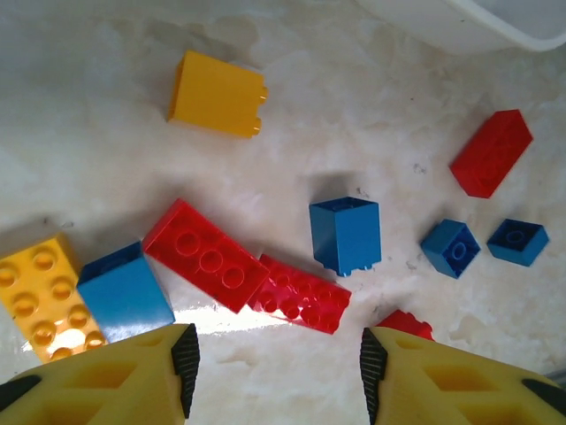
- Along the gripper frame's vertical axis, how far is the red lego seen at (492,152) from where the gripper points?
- 1 mm up
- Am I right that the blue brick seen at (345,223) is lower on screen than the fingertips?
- no
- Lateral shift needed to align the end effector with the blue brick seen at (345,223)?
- 38 mm right
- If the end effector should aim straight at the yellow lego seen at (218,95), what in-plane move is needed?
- 29 mm left; 51 mm up
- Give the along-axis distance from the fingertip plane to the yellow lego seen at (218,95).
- 101 mm
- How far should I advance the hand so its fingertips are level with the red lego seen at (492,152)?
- 184 mm
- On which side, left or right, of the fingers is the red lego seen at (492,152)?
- right
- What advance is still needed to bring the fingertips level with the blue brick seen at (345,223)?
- 112 mm
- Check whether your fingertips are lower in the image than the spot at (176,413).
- no
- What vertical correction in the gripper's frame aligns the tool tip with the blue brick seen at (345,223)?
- 22 mm down
